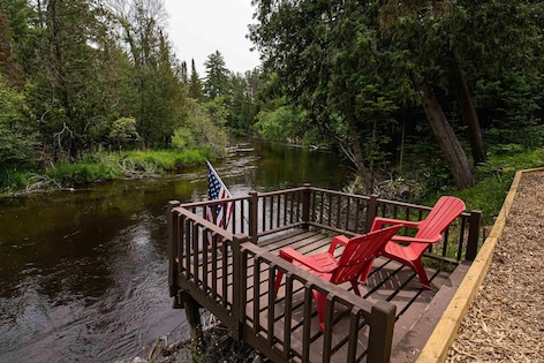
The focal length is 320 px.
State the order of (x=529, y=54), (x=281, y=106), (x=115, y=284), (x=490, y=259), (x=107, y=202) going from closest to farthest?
(x=490, y=259) → (x=115, y=284) → (x=529, y=54) → (x=107, y=202) → (x=281, y=106)

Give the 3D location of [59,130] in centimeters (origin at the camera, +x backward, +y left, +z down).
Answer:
(-1297, 884, -210)

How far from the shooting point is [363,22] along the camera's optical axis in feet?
21.3

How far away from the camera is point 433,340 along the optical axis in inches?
70.9

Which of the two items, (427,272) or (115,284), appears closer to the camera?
(427,272)

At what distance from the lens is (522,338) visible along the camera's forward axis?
1.95m

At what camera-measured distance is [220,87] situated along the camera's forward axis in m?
46.5

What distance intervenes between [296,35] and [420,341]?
757 centimetres

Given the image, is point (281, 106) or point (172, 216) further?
point (281, 106)

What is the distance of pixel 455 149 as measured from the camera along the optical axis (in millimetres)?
7542

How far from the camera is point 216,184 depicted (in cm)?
488

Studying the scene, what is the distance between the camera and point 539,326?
2.06 metres

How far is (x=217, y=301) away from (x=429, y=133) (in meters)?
9.61

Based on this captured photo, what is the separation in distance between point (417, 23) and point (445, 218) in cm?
413

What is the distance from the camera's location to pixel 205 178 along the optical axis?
48.6 feet

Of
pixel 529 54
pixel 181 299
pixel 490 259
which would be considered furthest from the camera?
pixel 529 54

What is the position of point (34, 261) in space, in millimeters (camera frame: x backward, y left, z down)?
(-6015, 4630, 1546)

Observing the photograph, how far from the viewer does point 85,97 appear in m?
13.6

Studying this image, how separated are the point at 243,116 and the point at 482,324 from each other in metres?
45.1

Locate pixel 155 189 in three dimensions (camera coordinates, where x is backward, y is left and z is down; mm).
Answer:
(-12300, 4595, 320)

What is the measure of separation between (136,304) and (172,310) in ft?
1.97

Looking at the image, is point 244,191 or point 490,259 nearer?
point 490,259

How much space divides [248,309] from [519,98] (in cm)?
1079
